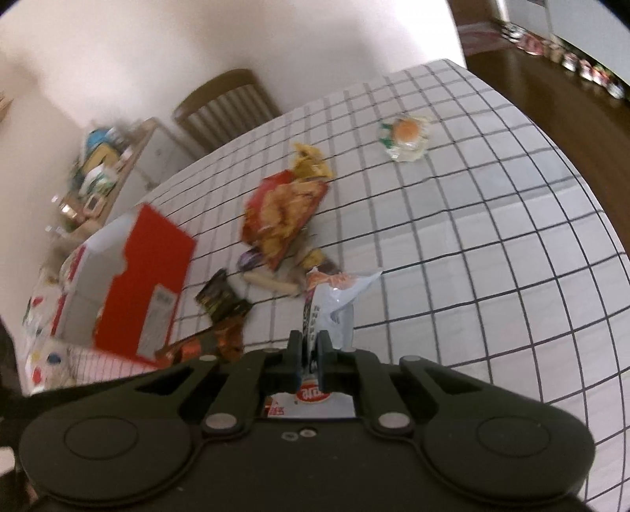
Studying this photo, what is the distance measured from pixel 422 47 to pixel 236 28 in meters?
0.680

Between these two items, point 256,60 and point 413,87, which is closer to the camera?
point 413,87

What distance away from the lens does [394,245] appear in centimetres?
26.0

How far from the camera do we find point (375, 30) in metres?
0.767

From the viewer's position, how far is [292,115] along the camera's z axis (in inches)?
18.45

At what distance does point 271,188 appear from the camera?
280 millimetres

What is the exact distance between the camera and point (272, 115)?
37.55 inches

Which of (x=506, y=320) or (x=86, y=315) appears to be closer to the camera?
(x=506, y=320)

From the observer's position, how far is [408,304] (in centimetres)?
22.9

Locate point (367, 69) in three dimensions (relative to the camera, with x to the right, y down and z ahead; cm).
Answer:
(22.0, -75.5, 91.0)

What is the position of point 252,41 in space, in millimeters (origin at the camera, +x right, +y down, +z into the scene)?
(-203, -808, 798)

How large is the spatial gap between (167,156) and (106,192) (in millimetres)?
321

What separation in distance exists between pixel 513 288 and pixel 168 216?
1.813 ft

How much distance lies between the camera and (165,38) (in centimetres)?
72.7

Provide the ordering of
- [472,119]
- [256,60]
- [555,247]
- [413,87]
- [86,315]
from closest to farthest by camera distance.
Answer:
[555,247] < [472,119] < [413,87] < [86,315] < [256,60]

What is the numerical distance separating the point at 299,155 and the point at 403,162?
0.120 metres

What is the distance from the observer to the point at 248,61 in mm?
869

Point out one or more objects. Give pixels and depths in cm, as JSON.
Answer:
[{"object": "wooden chair", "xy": [226, 106], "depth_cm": 100.1}, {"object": "white snack packet", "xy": [331, 303], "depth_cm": 12.7}]
